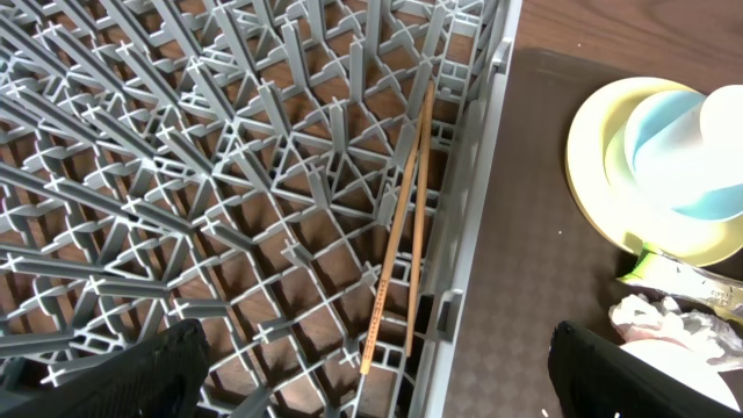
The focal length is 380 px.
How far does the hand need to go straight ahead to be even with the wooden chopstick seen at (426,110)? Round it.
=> 27 cm.
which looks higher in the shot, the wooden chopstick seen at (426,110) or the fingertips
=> In the shot, the wooden chopstick seen at (426,110) appears higher than the fingertips.
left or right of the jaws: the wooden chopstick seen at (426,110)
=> Right for the wooden chopstick seen at (426,110).
